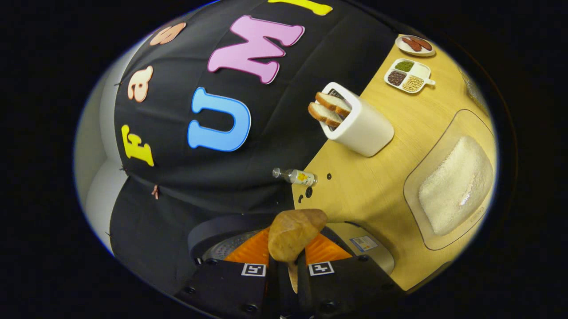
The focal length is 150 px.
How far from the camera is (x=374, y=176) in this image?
344mm

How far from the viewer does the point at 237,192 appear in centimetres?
82.5

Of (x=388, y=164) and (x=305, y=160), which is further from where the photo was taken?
(x=305, y=160)

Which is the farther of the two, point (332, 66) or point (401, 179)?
point (332, 66)

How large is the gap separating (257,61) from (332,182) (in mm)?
599

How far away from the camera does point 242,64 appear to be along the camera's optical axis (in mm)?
394

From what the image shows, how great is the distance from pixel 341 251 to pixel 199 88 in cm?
66.2

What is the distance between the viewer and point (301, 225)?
3.46 inches

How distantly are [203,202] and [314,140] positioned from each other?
2.721 feet

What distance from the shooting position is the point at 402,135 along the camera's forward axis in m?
0.273

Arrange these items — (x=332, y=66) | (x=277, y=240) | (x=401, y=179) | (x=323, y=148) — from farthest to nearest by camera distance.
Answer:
(x=323, y=148), (x=332, y=66), (x=401, y=179), (x=277, y=240)

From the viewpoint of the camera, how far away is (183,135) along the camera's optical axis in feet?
1.812

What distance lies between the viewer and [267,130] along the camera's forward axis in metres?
0.592

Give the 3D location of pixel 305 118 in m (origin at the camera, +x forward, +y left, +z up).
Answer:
(0.579, -0.092, 0.220)

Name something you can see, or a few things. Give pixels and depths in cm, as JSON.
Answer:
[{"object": "small bottle", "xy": [295, 176], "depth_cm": 53.7}]

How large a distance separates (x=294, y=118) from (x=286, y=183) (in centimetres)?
43.5

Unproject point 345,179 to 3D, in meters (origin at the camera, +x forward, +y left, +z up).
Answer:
(0.458, -0.208, -0.062)

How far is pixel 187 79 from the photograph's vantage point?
38.0 centimetres
